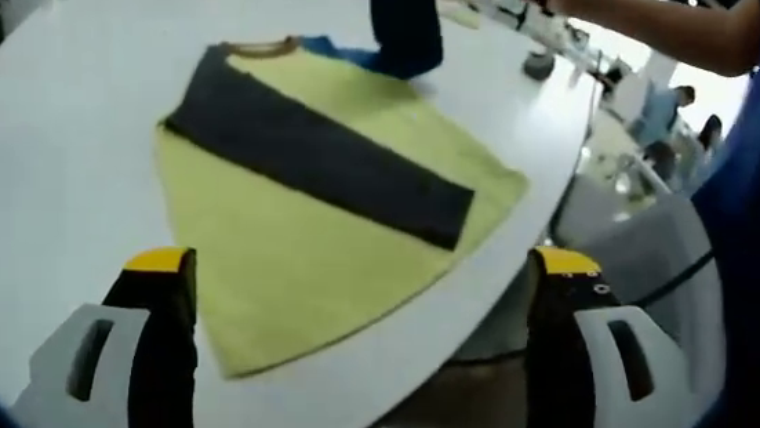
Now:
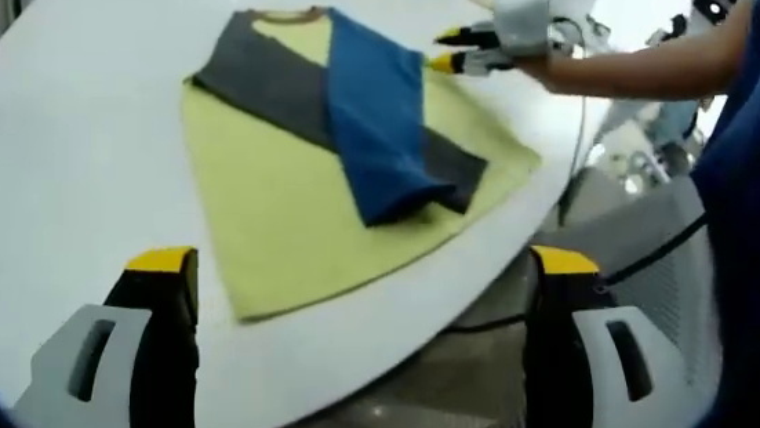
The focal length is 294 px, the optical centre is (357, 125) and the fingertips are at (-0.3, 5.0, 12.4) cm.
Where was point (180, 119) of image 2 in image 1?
[154, 165]
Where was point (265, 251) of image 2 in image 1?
[250, 303]
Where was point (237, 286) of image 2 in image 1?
[224, 338]
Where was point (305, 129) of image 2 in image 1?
[284, 172]
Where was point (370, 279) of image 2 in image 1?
[361, 326]
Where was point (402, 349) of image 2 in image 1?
[400, 390]
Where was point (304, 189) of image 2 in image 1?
[286, 235]
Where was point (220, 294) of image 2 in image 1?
[205, 348]
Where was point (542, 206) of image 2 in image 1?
[533, 230]
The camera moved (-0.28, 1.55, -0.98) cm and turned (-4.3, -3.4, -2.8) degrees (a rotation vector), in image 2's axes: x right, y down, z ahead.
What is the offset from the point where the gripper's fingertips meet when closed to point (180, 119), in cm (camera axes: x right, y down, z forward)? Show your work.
Match in image 1: (154, 165)
Lens distortion: too large to triangulate
Estimated depth ≈ 24.3 cm
Right of the camera ≈ -16.9 cm
Down from the camera ≈ -0.6 cm
From the fingertips = (right, down, depth) − fingertips = (-16.9, -0.6, 24.3) − (-0.3, 5.0, 12.4) = (-16.6, -5.6, 11.9) cm
Between the fingers? no
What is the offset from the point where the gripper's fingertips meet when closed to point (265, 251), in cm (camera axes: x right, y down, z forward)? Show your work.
Match in image 1: (250, 303)
Lens distortion: too large to triangulate
Estimated depth ≈ 17.9 cm
Right of the camera ≈ -6.2 cm
Down from the camera ≈ 8.6 cm
From the fingertips = (right, down, depth) − fingertips = (-6.2, 8.6, 17.9) − (-0.3, 5.0, 12.4) = (-5.9, 3.6, 5.5) cm
Between the fingers? no
